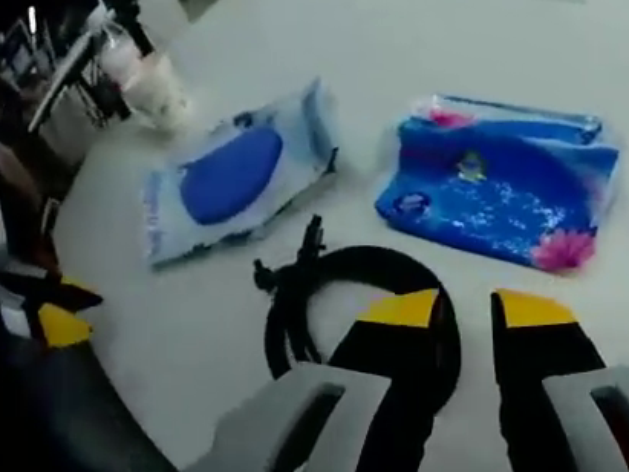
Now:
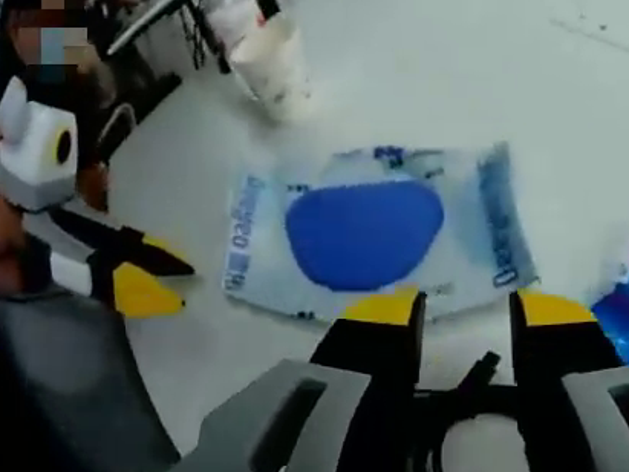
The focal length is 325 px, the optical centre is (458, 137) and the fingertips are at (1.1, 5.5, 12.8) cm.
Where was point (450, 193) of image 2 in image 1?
[284, 125]
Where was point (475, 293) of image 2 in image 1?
[303, 182]
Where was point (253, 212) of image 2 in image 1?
[158, 196]
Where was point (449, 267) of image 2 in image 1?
[285, 173]
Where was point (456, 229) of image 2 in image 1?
[289, 146]
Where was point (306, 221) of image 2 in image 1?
[193, 186]
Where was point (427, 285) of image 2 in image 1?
[272, 190]
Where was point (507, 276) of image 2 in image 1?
[322, 161]
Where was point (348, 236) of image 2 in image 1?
[220, 181]
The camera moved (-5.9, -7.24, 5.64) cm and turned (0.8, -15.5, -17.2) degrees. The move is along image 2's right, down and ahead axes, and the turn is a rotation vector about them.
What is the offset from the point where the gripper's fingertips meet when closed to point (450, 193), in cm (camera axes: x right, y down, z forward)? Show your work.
Match in image 1: (284, 125)
Lens distortion: too large to triangulate
Depth ≈ 20.3 cm
Right of the camera = (x - centre x) * depth / focal length = (450 - 458) * 20.3 / 325 = -0.5 cm
Down from the camera = (y - centre y) * depth / focal length = (193 - 137) * 20.3 / 325 = 3.5 cm
From the fingertips = (right, down, depth) - fingertips = (-0.5, 3.5, 20.3) - (1.1, 5.5, 12.8) = (-1.6, -2.0, 7.5) cm
Would closing now pinch that exact spot? no
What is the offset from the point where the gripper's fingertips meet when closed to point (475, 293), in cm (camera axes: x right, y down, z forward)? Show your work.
Match in image 1: (303, 182)
Lens distortion: too large to triangulate
Depth ≈ 15.7 cm
Right of the camera ≈ 0.9 cm
Down from the camera ≈ 8.2 cm
From the fingertips = (right, down, depth) - fingertips = (0.9, 8.2, 15.7) - (1.1, 5.5, 12.8) = (-0.2, 2.7, 2.9) cm
Would closing now pinch that exact spot? no
